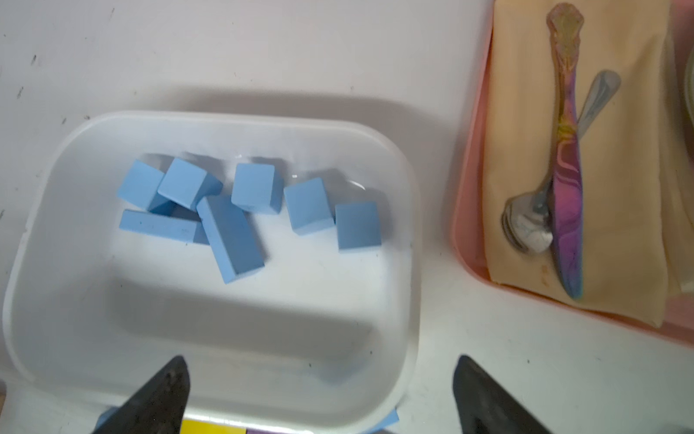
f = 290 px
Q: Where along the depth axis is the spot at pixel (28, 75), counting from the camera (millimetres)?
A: 261
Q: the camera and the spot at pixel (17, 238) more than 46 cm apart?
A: nope
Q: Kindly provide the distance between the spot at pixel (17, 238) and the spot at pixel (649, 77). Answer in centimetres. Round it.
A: 53
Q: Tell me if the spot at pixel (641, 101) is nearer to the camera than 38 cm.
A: yep
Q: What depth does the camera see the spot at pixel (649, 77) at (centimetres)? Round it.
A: 24
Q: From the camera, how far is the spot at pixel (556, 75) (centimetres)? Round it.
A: 25
